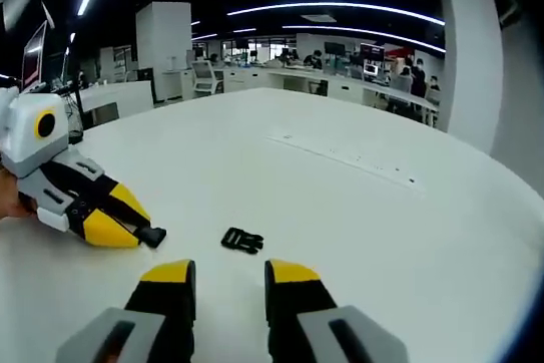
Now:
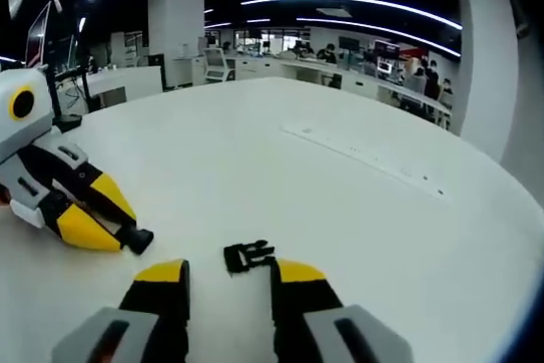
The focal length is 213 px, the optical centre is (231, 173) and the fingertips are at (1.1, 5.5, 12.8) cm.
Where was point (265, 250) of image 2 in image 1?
[261, 244]
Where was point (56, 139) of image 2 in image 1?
[74, 156]
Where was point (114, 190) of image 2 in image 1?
[130, 196]
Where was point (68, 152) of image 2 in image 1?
[85, 167]
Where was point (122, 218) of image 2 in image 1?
[138, 219]
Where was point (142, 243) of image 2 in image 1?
[157, 239]
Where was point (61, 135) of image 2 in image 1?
[77, 152]
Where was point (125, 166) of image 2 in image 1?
[132, 176]
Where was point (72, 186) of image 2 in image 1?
[92, 194]
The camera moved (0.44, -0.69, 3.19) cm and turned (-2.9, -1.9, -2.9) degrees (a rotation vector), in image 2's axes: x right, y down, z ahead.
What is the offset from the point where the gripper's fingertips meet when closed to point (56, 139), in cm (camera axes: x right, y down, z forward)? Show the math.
Match in image 1: (74, 156)
Lens distortion: too large to triangulate
Estimated depth ≈ 15.2 cm
Right of the camera ≈ -16.9 cm
Down from the camera ≈ -3.2 cm
Offset = (right, down, depth) - fingertips = (-16.9, -3.2, 15.2) - (1.1, 5.5, 12.8) = (-18.0, -8.7, 2.4) cm
Between the fingers? no
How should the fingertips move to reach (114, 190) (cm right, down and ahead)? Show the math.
Match in image 1: (130, 196)
Lens distortion: too large to triangulate
Estimated depth ≈ 15.4 cm
Right of the camera ≈ -9.5 cm
Down from the camera ≈ 1.4 cm
Offset = (right, down, depth) - fingertips = (-9.5, 1.4, 15.4) - (1.1, 5.5, 12.8) = (-10.6, -4.1, 2.6) cm
Between the fingers? no
